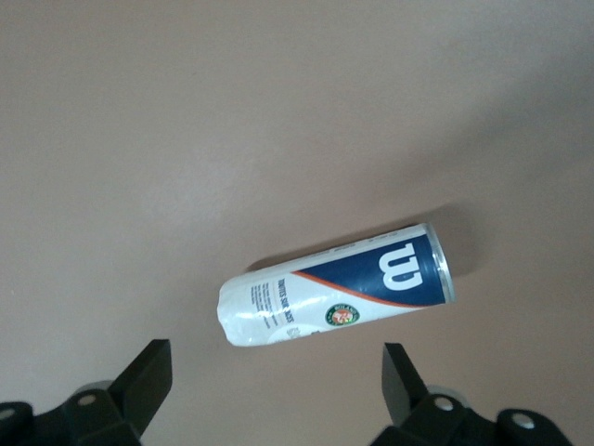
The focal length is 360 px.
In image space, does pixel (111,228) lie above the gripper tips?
yes
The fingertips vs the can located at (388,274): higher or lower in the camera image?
lower
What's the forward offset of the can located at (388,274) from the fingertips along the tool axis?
13.7 cm
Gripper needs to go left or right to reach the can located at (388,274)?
right
